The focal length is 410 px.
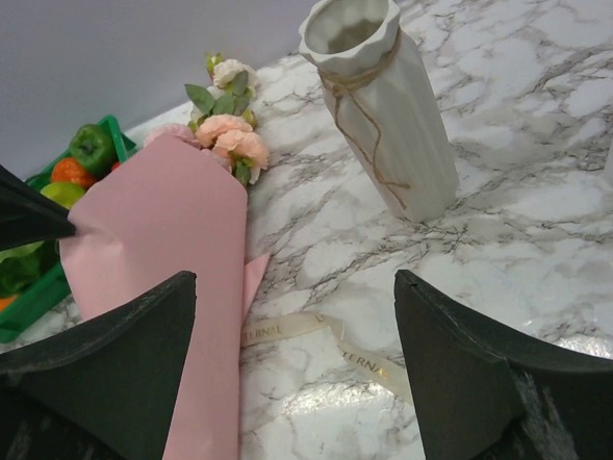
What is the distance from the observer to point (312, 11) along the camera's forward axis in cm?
28.3

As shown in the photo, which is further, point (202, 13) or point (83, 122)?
point (83, 122)

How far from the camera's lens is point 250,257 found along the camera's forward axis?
530mm

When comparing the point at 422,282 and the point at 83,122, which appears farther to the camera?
the point at 83,122

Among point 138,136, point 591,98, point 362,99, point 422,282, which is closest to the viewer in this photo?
point 422,282

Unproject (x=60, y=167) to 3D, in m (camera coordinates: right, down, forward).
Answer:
(-0.421, -0.108, 0.696)

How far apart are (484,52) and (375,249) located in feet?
0.936

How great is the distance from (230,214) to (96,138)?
1.089 ft

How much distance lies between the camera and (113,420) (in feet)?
0.287

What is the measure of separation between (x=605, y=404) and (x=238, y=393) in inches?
17.92

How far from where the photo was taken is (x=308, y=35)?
28.1 centimetres

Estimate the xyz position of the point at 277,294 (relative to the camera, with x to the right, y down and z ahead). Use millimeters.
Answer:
(-35, 76, 489)

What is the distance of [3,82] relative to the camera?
673mm

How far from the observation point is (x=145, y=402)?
0.104 meters

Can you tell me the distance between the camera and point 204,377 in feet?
1.353

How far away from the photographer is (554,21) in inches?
18.70

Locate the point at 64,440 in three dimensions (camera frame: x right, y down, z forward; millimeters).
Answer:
(-42, 36, 71)

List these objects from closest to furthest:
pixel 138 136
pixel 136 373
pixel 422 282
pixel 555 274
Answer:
pixel 136 373
pixel 422 282
pixel 555 274
pixel 138 136

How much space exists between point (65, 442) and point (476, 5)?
0.635 metres

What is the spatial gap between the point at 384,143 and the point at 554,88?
26.3 centimetres

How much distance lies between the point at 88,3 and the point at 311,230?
453 millimetres

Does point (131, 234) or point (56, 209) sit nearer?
point (56, 209)

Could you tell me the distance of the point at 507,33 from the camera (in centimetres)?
49.7
